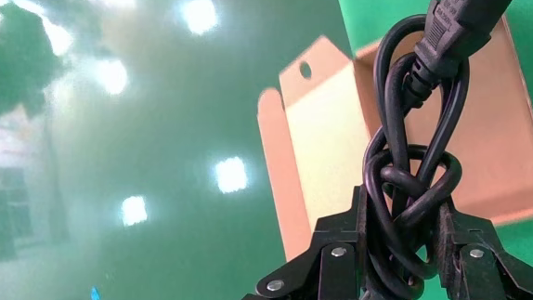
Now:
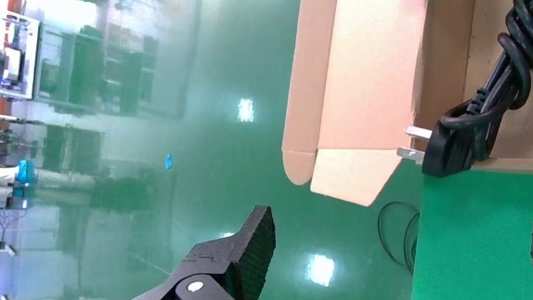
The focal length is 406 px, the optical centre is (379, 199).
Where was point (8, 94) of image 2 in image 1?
out of view
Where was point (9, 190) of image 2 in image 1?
out of view
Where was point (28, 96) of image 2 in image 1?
out of view
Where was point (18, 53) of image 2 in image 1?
out of view
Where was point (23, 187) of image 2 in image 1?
out of view
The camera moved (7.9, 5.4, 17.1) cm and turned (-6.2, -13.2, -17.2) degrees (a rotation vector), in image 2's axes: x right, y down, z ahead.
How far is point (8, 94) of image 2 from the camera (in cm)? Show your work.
In image 1: out of view, so can't triangulate
Estimated depth ≈ 374.4 cm
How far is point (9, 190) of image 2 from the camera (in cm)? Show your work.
In image 1: out of view, so can't triangulate
Estimated depth ≈ 382.9 cm
